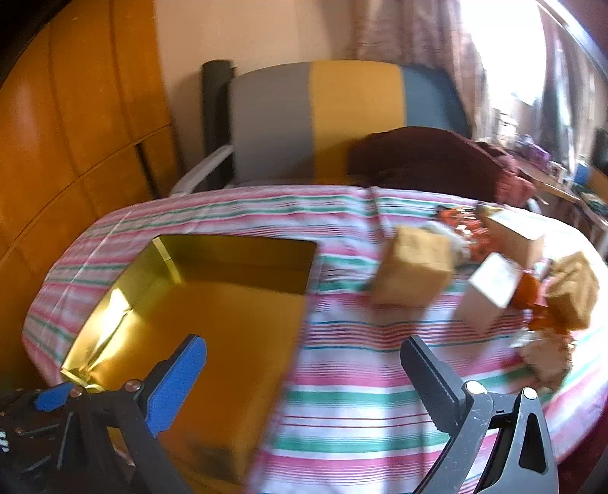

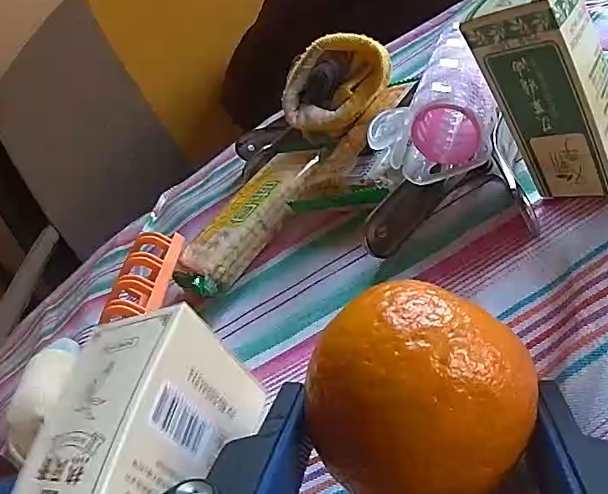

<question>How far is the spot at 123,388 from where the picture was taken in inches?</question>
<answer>5.3</answer>
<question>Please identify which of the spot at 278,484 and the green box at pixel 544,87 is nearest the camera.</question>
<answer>spot at 278,484</answer>
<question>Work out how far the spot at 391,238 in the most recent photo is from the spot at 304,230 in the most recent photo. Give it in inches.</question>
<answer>2.6</answer>
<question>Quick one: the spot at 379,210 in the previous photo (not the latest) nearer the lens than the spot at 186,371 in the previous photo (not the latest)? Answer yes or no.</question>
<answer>no</answer>
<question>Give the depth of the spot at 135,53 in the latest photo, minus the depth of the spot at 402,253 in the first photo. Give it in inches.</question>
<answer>27.7</answer>
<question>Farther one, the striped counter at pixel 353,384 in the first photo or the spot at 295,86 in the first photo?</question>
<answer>spot at 295,86 in the first photo</answer>
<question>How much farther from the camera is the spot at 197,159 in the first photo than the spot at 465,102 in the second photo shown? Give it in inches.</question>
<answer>42.2</answer>
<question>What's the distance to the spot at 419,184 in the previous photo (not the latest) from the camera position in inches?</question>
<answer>24.9</answer>
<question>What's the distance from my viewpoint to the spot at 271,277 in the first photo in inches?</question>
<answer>11.8</answer>
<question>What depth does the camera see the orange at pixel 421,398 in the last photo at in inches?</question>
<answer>3.5</answer>
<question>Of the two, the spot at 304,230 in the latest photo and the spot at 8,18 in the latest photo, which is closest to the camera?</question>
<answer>spot at 304,230 in the latest photo</answer>
